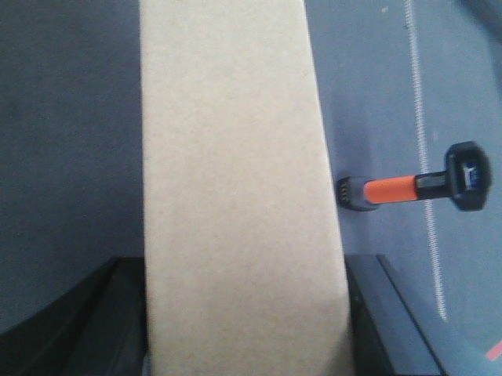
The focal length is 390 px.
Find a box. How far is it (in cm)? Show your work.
Location: (236, 197)
Endpoints: (144, 192), (332, 184)
Span in pixels = √((332 − 144)² + (192 − 184)²) = 188 px
Physical span ≈ 4.3 cm
Depth = focal length × physical span ÷ span in pixels = 390 × 4.3 ÷ 188 = 8.9 cm
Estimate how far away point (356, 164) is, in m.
0.447
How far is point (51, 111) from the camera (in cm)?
24.5
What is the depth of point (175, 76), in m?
0.094
